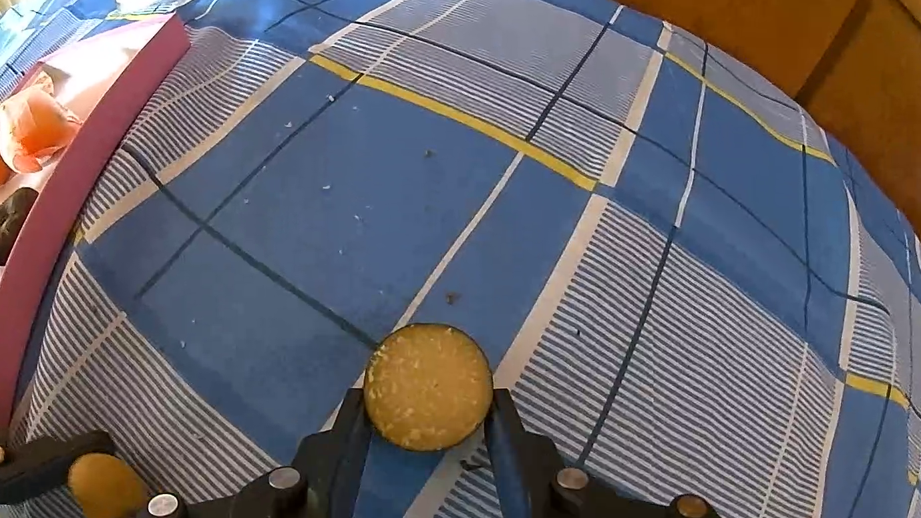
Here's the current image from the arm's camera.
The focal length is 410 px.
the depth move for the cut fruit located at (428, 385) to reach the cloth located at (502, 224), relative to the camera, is farther
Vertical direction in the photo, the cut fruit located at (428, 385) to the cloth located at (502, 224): up.
